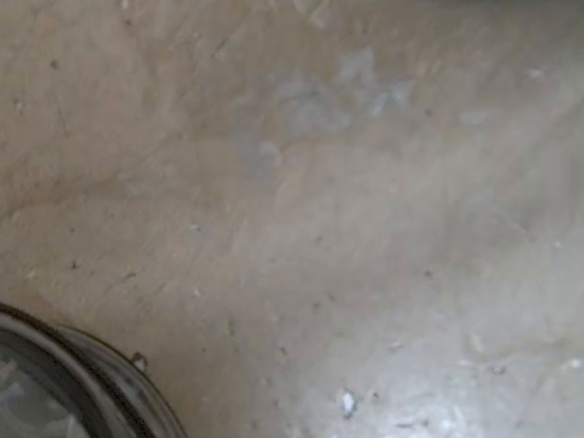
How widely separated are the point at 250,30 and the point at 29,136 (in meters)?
0.042

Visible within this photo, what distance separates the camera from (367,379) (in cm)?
11.2

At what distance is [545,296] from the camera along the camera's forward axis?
0.385 feet

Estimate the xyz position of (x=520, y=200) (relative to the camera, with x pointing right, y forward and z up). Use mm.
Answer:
(35, 116, 2)

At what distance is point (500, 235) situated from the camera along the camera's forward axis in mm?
116

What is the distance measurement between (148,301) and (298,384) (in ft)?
0.100

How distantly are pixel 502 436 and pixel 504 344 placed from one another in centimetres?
1.5

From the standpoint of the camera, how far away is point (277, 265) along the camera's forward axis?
10.8cm

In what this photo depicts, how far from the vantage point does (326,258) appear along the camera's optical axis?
0.110 metres

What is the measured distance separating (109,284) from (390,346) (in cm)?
5.1

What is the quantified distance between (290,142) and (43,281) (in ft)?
0.163

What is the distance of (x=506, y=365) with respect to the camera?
4.58 inches

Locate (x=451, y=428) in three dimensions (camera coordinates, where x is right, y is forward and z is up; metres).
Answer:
(0.026, 0.115, -0.035)

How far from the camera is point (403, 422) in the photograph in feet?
0.371

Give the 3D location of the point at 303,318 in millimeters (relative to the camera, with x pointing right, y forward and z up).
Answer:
(1, 109, -17)

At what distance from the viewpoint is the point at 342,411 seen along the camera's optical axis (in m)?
0.111

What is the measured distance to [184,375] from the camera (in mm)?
105
